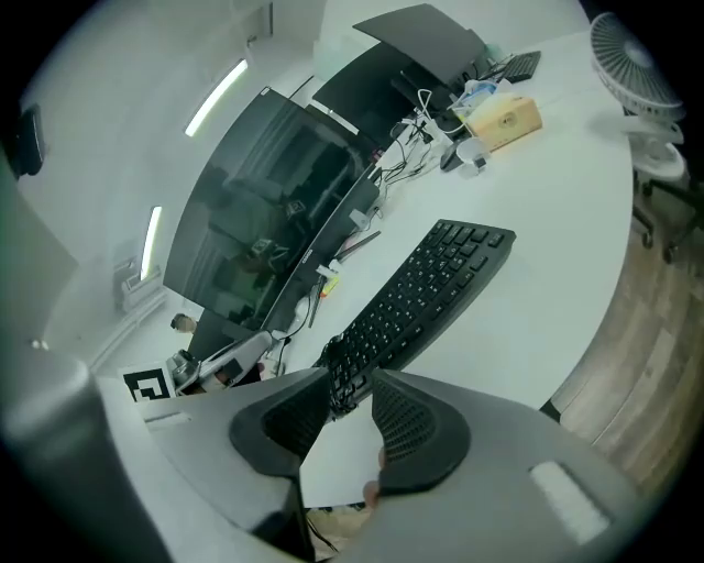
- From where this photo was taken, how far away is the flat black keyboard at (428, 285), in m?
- 0.175m
